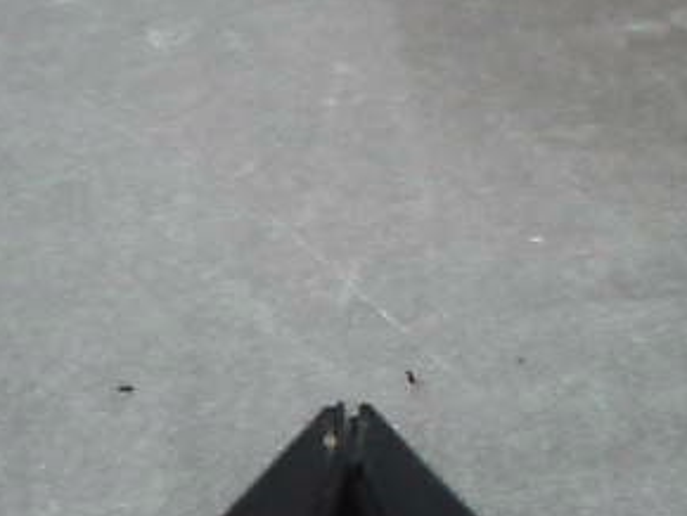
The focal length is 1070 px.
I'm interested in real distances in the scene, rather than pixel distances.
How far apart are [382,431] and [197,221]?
21.2 cm

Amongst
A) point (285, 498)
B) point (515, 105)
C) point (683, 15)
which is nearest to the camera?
point (285, 498)

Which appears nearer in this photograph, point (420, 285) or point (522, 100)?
point (420, 285)

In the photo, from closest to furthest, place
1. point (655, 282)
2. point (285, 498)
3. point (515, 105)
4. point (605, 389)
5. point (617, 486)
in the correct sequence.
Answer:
point (285, 498) < point (617, 486) < point (605, 389) < point (655, 282) < point (515, 105)

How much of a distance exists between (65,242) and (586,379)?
156mm

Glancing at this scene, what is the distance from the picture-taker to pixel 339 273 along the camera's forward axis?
0.994ft

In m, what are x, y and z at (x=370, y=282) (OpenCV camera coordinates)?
(0.008, 0.007, 0.300)

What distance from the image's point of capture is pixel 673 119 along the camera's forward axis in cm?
35.6

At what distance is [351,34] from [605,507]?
0.755ft

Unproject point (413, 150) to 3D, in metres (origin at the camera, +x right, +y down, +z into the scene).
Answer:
(0.023, -0.035, 0.349)

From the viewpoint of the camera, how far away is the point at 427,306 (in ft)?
0.954

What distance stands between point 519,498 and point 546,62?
196 millimetres

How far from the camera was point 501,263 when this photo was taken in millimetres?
303

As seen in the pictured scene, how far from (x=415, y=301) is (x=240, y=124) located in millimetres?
109

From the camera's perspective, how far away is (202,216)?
0.327 m

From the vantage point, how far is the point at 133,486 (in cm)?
24.9

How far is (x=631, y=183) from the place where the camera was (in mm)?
330

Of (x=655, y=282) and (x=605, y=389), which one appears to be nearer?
(x=605, y=389)

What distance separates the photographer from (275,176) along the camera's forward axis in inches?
13.45

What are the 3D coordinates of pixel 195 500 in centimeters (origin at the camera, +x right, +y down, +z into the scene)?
(-3.3, 5.5, 24.5)

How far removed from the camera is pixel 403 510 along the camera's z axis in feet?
0.332

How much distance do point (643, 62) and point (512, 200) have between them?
0.098 meters

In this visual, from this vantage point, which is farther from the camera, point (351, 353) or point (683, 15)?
point (683, 15)
